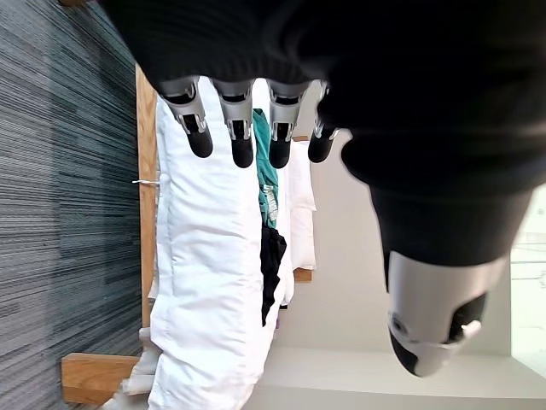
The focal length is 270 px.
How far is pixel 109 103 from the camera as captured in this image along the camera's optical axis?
0.972 metres

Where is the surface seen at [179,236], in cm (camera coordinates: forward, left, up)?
(68.3, 25.4, -4.0)

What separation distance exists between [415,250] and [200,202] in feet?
2.137

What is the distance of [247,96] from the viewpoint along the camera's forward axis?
0.419ft

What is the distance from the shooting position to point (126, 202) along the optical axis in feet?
3.409

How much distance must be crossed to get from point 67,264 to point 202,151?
876 mm

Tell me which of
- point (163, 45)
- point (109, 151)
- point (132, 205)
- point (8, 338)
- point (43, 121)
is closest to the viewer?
point (163, 45)

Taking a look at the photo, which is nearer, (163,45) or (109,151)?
(163,45)

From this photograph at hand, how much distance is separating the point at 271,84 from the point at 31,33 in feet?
3.201

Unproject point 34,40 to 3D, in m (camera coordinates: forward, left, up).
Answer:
(0.700, 0.652, 0.479)

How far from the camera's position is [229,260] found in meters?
0.678

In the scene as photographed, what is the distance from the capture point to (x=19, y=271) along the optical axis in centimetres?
66.1

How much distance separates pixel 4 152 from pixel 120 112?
46.9 centimetres

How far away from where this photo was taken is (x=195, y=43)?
67 millimetres

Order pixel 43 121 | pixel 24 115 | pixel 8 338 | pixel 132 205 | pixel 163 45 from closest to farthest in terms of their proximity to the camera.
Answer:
pixel 163 45, pixel 8 338, pixel 24 115, pixel 43 121, pixel 132 205

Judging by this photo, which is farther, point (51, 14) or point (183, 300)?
point (51, 14)

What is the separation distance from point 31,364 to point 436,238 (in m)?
0.989

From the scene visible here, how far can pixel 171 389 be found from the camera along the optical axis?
2.104 ft

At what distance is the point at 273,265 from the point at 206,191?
1.002ft

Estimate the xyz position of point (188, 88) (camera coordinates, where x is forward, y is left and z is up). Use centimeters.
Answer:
(9.9, 3.3, 4.9)

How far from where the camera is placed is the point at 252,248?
0.712 meters

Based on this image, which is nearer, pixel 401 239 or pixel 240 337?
pixel 401 239

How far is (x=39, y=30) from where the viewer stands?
713 mm
